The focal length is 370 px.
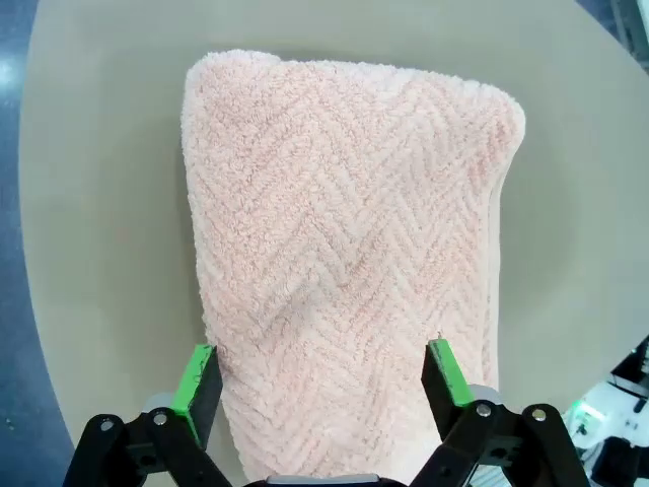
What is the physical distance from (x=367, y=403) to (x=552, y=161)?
1.016 feet

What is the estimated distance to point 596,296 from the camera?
0.412m

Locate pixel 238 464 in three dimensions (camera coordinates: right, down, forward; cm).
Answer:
(-6.1, 15.3, 22.7)

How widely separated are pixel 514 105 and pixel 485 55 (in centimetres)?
13.9

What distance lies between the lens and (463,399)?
4.03 inches

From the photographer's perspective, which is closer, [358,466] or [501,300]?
[358,466]

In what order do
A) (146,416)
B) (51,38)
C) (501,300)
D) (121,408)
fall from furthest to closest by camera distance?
(501,300) > (121,408) > (51,38) > (146,416)

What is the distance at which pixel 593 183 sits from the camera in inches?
14.65

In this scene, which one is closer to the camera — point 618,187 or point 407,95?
point 407,95

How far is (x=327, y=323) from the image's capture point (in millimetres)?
165

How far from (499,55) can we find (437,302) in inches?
9.60

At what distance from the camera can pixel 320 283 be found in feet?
0.520

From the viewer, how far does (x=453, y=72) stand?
0.256m

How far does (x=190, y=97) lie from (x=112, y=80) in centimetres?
7.7

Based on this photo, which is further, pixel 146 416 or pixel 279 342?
pixel 279 342

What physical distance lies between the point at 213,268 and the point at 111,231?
3.18 inches

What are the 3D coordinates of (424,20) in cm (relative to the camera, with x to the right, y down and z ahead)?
(7.7, -17.6, 23.9)

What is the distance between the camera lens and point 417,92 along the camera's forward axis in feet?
0.509

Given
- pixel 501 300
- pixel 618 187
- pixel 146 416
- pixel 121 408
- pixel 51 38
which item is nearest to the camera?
pixel 146 416

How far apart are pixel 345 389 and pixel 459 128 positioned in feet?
0.457

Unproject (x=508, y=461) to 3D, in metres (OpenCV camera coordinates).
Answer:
(0.057, 0.065, 0.090)

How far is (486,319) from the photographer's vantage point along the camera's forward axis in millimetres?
204

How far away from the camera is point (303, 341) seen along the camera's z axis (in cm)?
16.2
